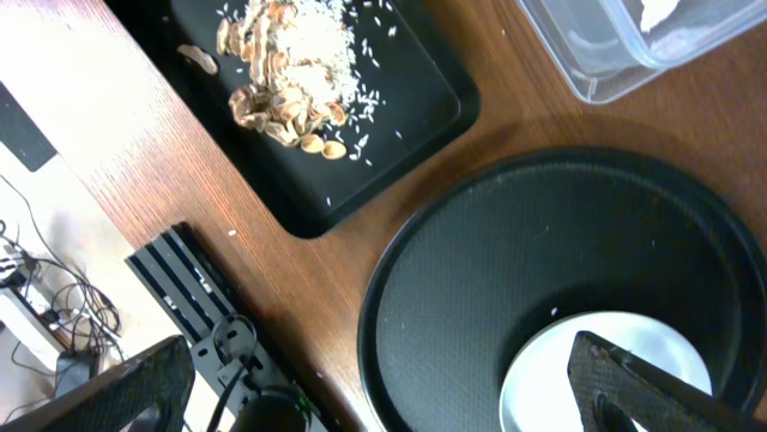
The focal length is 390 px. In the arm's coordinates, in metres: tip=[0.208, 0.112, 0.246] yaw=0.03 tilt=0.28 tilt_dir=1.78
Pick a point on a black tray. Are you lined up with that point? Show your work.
Black tray: at (422, 82)
Going straight down, the gripper lands at: (398, 203)
Offset right in the image ≈ 0.019 m
Offset up in the image ≈ 0.102 m
Image right, in the arm's axes = (cos(yaw), sin(yaw)) = (cos(0.03), sin(0.03)) = (1.000, 0.030)
Image up, in the arm's axes = (-sin(yaw), cos(yaw)) = (-0.030, 1.000)
Move = offset right × image right + offset up × image up = 0.019 × (1.000, 0.030) + 0.102 × (-0.030, 1.000) = (0.016, 0.103) m
Target = tip + move = (0.208, 0.112) + (0.016, 0.103) = (0.224, 0.215) m
Distance to move = √(0.016² + 0.103²) = 0.104 m
Lined up (within 0.02 m)? 0.104 ≥ 0.02, so no
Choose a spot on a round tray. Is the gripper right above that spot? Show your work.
Round tray: at (581, 229)
Going straight down, the gripper lands at: (398, 203)
Offset right in the image ≈ 0.162 m
Offset up in the image ≈ -0.019 m
Image right, in the arm's axes = (cos(yaw), sin(yaw)) = (cos(0.03), sin(0.03)) = (1.000, 0.030)
Image up, in the arm's axes = (-sin(yaw), cos(yaw)) = (-0.030, 1.000)
Move = offset right × image right + offset up × image up = 0.162 × (1.000, 0.030) + (-0.019) × (-0.030, 1.000) = (0.163, -0.014) m
Target = tip + move = (0.208, 0.112) + (0.163, -0.014) = (0.371, 0.098) m
Distance to move = √(0.163² + (-0.014)²) = 0.164 m
Lined up (within 0.02 m)? 0.164 ≥ 0.02, so no
